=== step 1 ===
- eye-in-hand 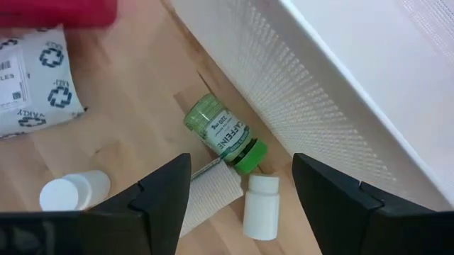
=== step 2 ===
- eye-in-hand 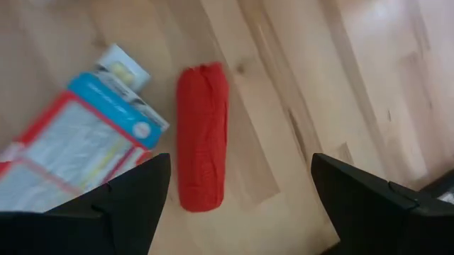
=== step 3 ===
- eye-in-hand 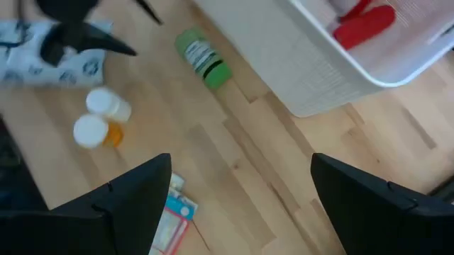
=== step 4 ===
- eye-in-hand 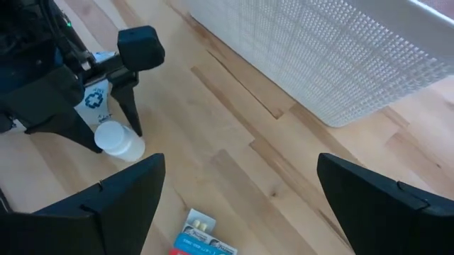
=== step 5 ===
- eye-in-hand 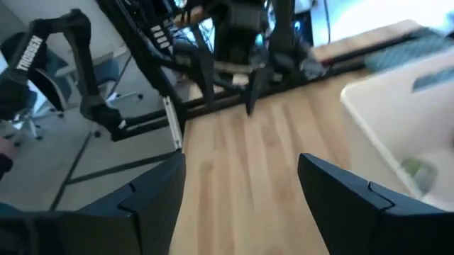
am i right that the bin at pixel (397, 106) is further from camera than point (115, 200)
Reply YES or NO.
YES
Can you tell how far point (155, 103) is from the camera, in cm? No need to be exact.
249 centimeters
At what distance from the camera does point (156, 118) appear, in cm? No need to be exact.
77 centimeters
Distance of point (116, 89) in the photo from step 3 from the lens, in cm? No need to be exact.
39 centimeters
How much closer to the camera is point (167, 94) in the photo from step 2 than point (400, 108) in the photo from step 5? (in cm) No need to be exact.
14 centimeters
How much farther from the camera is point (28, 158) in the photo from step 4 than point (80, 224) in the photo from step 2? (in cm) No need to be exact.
28 centimeters
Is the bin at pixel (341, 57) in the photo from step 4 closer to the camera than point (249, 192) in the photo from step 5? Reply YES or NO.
YES
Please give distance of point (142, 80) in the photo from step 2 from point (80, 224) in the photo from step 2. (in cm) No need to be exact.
16 centimeters
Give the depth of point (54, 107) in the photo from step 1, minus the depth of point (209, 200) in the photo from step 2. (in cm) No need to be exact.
5 centimeters
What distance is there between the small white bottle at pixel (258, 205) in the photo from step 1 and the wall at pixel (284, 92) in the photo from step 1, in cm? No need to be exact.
16 centimeters
